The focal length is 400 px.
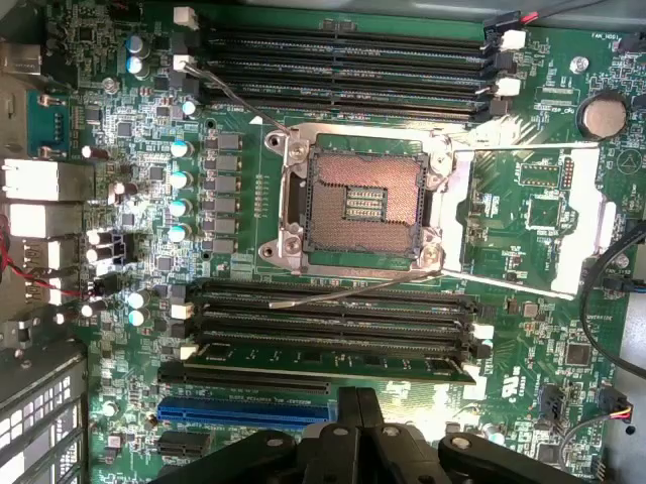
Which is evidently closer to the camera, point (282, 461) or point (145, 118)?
point (282, 461)

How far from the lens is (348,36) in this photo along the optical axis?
190mm

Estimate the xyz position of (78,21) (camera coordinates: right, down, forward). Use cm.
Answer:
(-12.0, -11.1, 19.3)

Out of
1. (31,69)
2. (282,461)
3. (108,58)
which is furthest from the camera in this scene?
(108,58)

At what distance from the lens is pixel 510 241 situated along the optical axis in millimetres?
205

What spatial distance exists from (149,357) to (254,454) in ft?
0.475

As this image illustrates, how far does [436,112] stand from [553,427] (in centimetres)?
18.3

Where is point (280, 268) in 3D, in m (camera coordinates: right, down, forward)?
(-0.022, 0.011, 0.208)

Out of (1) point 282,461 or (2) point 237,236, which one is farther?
(2) point 237,236

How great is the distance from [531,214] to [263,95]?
0.486 ft

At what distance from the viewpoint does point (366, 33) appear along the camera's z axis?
0.625ft

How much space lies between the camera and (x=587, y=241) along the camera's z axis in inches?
5.96

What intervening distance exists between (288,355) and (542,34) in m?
0.201

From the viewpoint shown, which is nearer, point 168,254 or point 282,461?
point 282,461

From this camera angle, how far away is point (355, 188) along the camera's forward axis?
0.200 meters

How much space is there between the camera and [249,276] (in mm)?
208

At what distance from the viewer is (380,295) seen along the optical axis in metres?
0.206

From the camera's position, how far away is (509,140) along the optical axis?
19.8cm

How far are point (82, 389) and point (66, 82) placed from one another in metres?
0.159

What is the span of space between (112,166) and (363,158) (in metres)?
0.128

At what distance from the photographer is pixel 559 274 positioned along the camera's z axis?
160 mm

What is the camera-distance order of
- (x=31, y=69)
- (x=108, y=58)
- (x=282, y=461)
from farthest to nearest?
(x=108, y=58)
(x=31, y=69)
(x=282, y=461)

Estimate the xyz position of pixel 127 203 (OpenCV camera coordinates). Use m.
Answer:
(-0.100, -0.022, 0.203)
